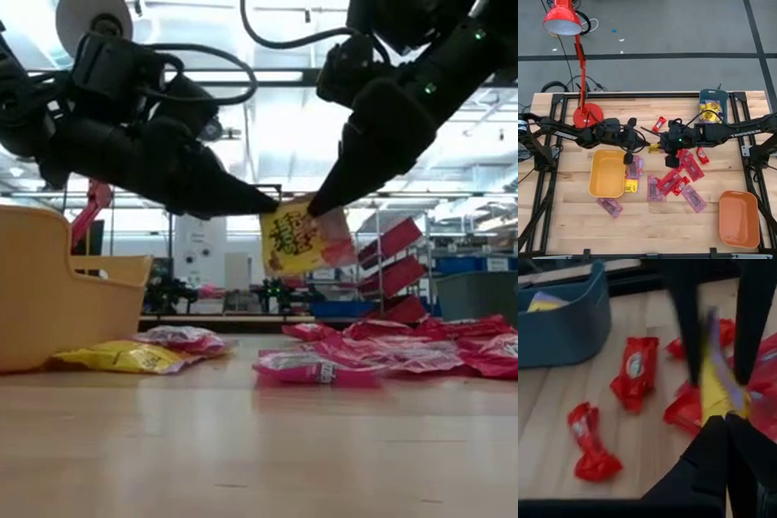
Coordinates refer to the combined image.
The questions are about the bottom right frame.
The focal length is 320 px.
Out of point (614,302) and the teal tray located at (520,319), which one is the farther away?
point (614,302)

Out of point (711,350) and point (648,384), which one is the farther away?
point (648,384)

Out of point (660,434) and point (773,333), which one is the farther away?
point (773,333)

